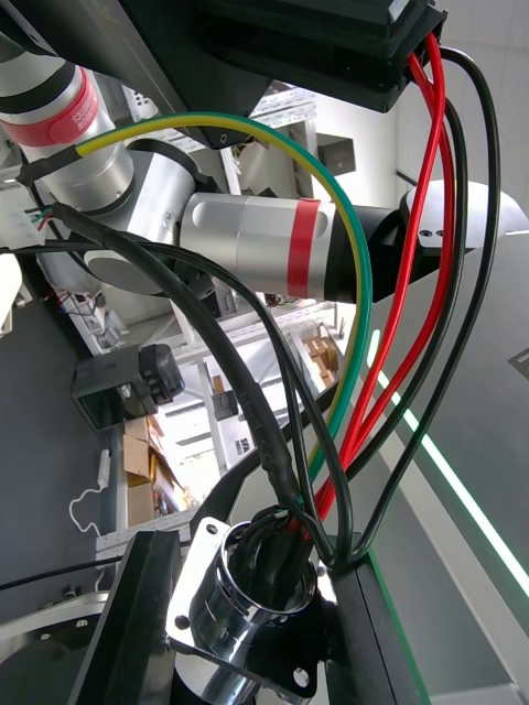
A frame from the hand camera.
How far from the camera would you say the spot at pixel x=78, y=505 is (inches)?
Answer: 93.9 in.
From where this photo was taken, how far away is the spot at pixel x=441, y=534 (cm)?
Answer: 15.3 cm.
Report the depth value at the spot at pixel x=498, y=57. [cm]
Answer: 188.5 cm.
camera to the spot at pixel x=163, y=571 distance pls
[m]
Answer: 0.087 m.
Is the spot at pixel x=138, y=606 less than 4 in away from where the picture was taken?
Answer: Yes.
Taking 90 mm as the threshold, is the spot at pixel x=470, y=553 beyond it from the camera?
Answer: Yes.
